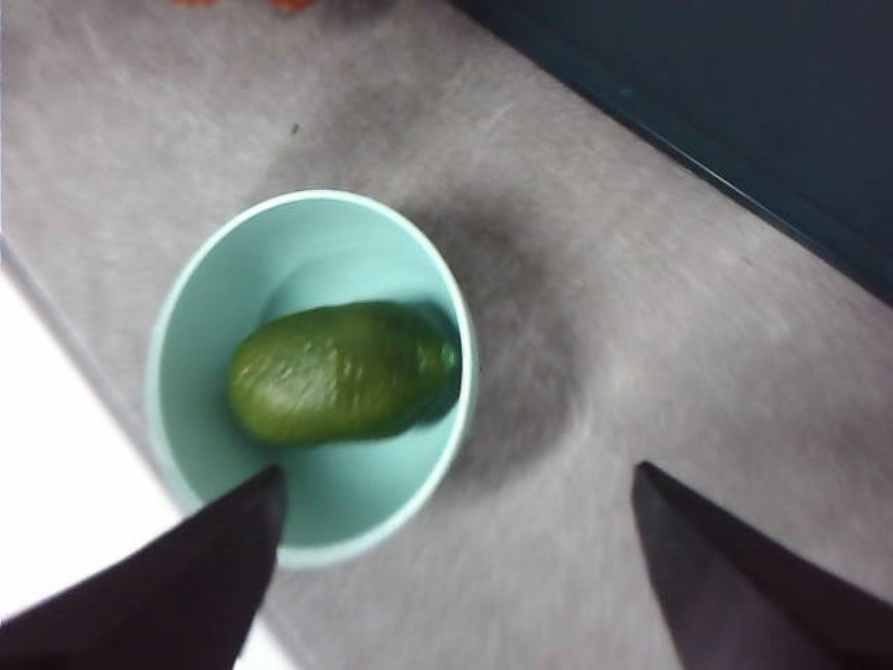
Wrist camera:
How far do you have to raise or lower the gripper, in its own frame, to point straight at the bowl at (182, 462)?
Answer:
Move the gripper 4.6 cm down.
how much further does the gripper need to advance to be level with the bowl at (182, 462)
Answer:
Approx. 7.9 cm.
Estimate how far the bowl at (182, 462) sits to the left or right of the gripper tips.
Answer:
9.4 cm left, approximately.
